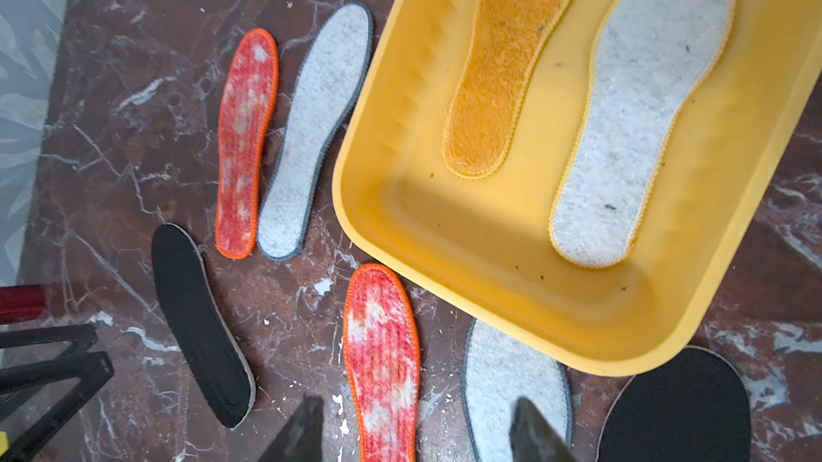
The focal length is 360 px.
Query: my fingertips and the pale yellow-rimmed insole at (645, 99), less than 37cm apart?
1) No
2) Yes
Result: 2
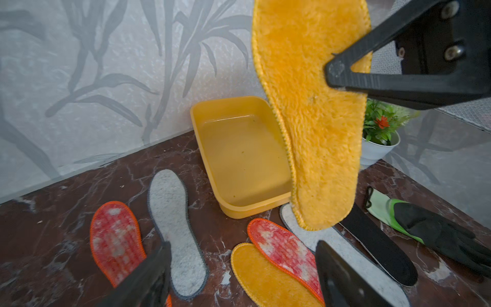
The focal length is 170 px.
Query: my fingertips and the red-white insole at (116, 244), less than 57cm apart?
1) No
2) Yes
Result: 2
